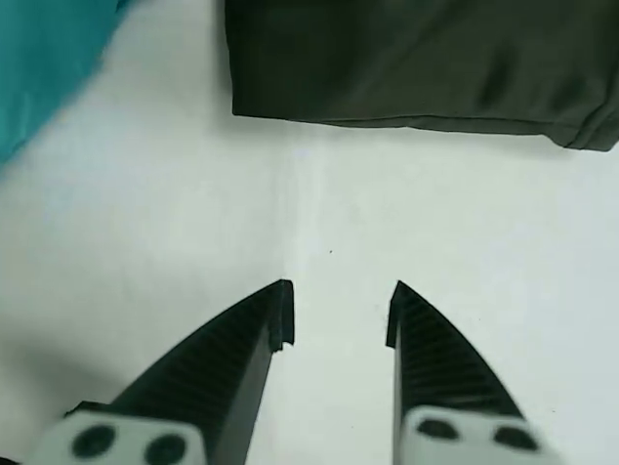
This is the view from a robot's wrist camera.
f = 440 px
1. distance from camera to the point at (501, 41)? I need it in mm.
153 millimeters from the camera.
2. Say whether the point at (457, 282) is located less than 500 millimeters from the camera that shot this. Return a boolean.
true
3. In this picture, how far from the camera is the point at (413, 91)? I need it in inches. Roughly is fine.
Close to 6 inches.
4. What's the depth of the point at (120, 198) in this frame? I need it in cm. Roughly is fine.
Roughly 20 centimeters.
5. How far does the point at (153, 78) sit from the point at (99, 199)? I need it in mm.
It comes to 62 millimeters.
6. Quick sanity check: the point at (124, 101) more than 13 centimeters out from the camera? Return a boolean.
true
